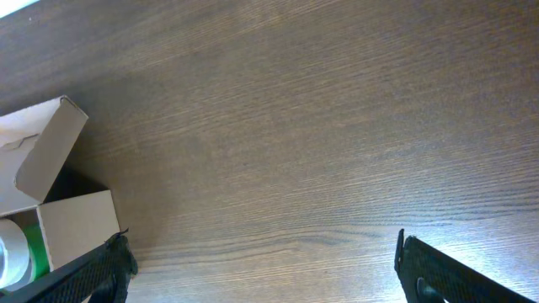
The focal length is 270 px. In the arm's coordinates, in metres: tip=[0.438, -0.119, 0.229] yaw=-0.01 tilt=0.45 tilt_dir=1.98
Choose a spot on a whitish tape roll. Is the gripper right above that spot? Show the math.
Whitish tape roll: pixel (15, 266)
Going straight down, the gripper lands at: (306, 176)
Gap right in the picture ≈ -0.359 m
Gap up in the picture ≈ -0.119 m
Picture right, in the arm's axes = (cos(yaw), sin(yaw)) = (cos(-0.01), sin(-0.01)) = (1.000, -0.010)
Picture up, in the arm's axes = (-sin(yaw), cos(yaw)) = (0.010, 1.000)
Move = gap right × picture right + gap up × picture up = -0.359 × (1.000, -0.010) + (-0.119) × (0.010, 1.000) = (-0.360, -0.115) m
New position = tip + move = (0.438, -0.119) + (-0.360, -0.115) = (0.078, -0.234) m
Length of the move = √((-0.360)² + (-0.115)²) = 0.378 m
Lined up (within 0.02 m)? 0.378 ≥ 0.02, so no
